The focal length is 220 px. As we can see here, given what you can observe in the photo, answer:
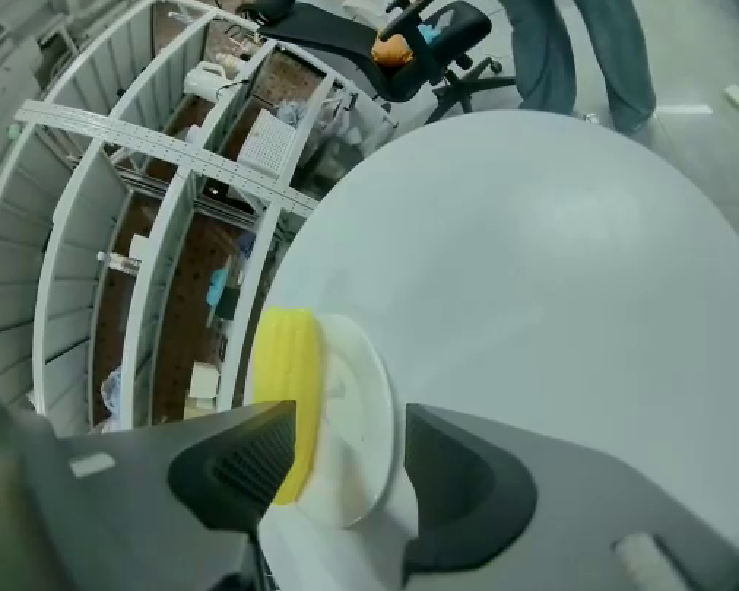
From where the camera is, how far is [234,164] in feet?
2.460

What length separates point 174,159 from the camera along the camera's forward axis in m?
0.595

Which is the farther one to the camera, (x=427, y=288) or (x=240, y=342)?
(x=240, y=342)

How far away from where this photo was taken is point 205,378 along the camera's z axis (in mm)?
790

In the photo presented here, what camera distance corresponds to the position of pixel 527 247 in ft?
0.294

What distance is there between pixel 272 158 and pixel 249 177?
167 mm

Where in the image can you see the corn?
(288,396)

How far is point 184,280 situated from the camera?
112.3 cm

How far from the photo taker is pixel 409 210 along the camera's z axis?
0.152 m

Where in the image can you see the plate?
(360, 410)

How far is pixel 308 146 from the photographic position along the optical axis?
1.153 m

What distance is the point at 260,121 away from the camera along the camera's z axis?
2.659 ft

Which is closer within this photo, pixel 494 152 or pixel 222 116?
pixel 494 152

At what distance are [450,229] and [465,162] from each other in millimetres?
46

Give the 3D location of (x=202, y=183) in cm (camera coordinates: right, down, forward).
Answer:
(-102.6, -71.2, 106.7)

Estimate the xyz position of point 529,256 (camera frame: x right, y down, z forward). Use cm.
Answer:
(7.2, -1.8, 8.9)

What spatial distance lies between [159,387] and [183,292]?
0.663m

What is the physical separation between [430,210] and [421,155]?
52 millimetres

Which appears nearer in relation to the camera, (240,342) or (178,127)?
(240,342)
